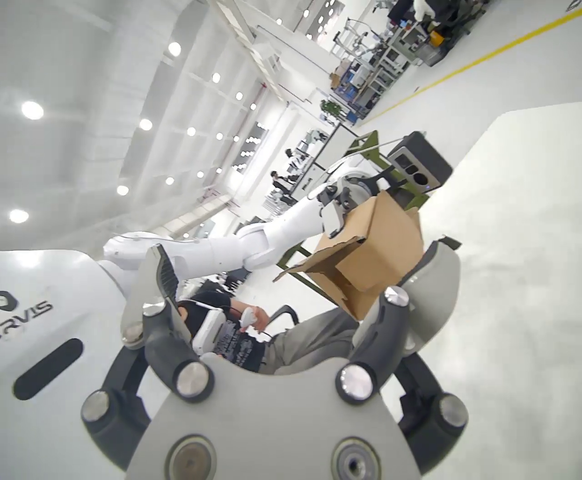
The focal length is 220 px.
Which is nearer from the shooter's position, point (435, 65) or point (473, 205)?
point (473, 205)

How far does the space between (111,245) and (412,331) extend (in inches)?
19.32

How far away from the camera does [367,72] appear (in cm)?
385.3

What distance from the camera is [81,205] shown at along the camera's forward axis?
11.426ft

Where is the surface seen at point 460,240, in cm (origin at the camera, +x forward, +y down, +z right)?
(39.7, 2.9, 33.3)

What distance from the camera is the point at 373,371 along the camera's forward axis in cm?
5.9

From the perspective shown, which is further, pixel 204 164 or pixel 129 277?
pixel 204 164

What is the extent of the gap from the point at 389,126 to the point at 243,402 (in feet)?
11.290

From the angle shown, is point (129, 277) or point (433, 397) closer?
point (433, 397)

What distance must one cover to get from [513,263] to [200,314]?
831 mm

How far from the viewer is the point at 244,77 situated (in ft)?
16.870

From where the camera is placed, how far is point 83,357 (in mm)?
212

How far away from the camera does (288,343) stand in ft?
2.635

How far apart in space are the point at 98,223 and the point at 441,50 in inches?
236.55

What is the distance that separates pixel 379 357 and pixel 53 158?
4.569 meters

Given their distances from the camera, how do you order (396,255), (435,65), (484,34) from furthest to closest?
(435,65) > (484,34) > (396,255)

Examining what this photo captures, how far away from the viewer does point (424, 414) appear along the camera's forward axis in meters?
0.061

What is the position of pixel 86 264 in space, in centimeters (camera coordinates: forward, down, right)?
(29.8, 5.7, -29.3)

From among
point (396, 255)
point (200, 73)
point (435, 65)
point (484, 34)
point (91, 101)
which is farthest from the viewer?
point (200, 73)

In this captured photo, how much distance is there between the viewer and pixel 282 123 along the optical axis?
18.489 ft

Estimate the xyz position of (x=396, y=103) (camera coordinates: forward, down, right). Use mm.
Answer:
(3184, -1849, 1666)

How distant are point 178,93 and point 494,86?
14.798 ft

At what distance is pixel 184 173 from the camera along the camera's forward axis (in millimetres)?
5242
